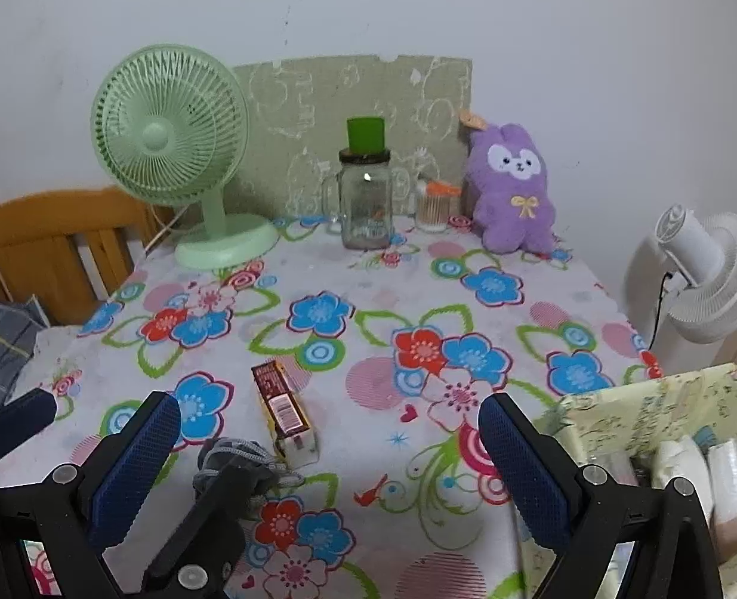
**Question:** Next: point (64, 56) or point (19, 292), which is closer to the camera?
**Answer:** point (64, 56)

**Question:** Which sits in front relative to the camera, point (139, 377) or point (462, 232)?
**Answer:** point (139, 377)

**Question:** Say the depth of point (260, 91). (Unit: inches) Just the number.
**Answer:** 20.3

**Question:** How far is point (462, 232) away from point (139, 377) (inches)? Just the number.
**Answer:** 19.7

**Question:** Point (19, 292) to point (260, 91), how far (inches)? Just the number.
**Answer:** 35.1

**Question:** How much deeper does point (195, 256) sit in the image than point (77, 414) (inches)? Just the number.
**Answer:** 9.2

**Question:** Point (64, 56) is how far from point (77, 414) (inches)? Just the number.
**Answer:** 27.1

